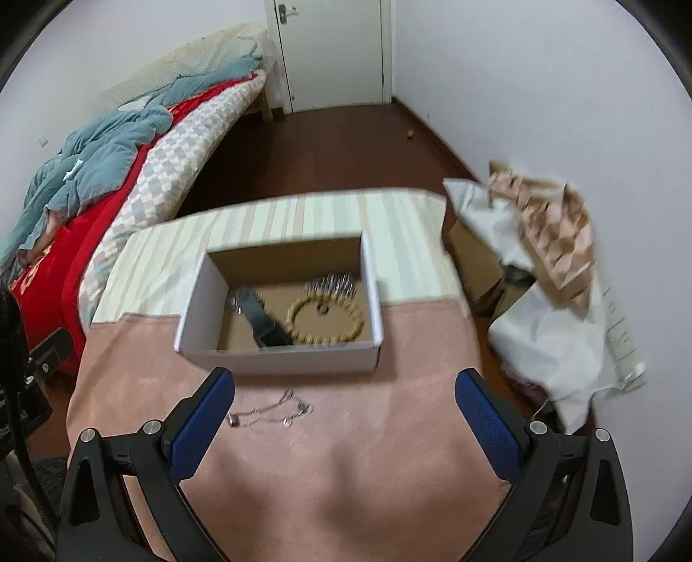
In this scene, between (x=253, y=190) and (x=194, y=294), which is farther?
(x=253, y=190)

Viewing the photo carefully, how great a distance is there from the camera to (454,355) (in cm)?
25.8

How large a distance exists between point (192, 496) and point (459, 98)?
5.110ft

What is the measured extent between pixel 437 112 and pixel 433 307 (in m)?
1.485

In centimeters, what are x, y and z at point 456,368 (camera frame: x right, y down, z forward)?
(11.5, 7.7, 24.9)

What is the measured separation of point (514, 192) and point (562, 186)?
0.567 ft

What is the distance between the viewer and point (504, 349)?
23.23 inches

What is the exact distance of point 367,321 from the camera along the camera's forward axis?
11.08 inches

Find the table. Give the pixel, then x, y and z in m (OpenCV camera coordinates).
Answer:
(346, 453), at (0.002, 0.146, 0.212)

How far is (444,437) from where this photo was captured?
0.213 m

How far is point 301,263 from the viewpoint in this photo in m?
0.292

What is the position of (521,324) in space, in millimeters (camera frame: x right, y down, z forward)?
(462, 79, 581)

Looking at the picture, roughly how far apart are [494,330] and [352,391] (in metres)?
0.544

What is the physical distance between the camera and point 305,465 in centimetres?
20.7

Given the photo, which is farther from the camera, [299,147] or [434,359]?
[299,147]

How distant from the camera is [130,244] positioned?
39.7 cm

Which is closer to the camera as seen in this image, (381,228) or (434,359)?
(434,359)

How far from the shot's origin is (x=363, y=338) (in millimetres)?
273
